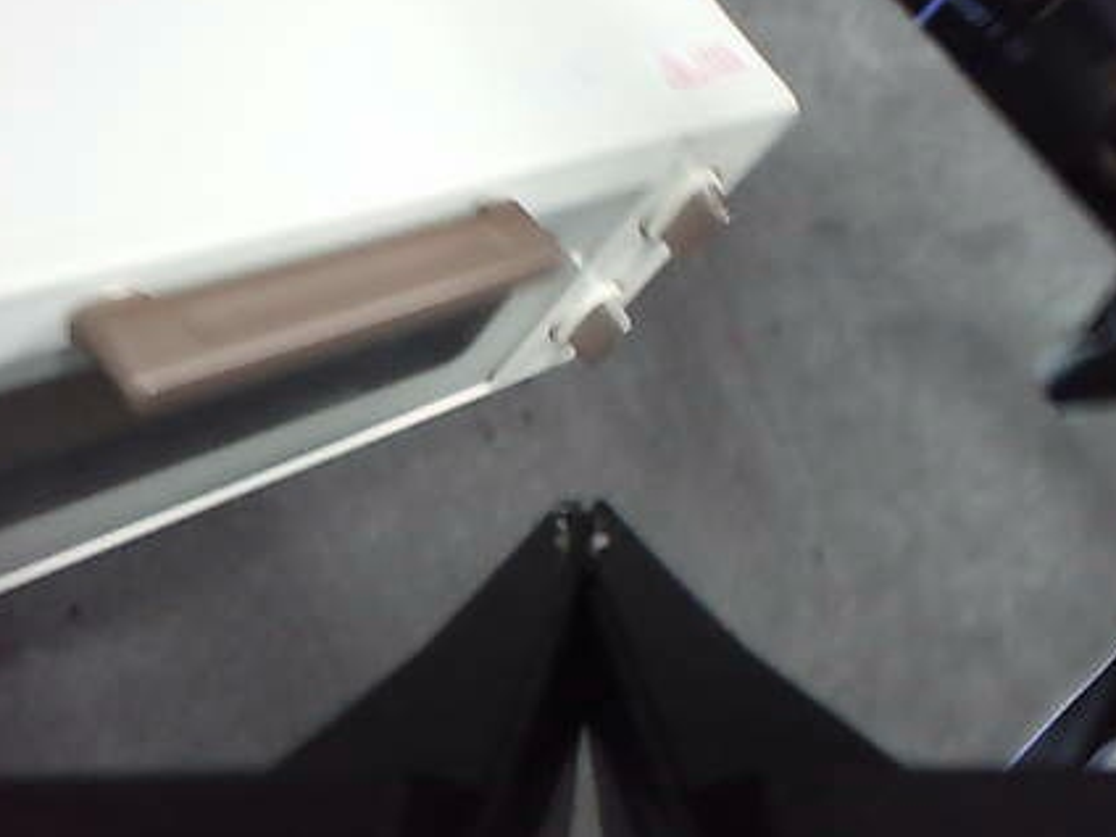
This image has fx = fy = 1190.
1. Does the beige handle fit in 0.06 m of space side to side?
Yes
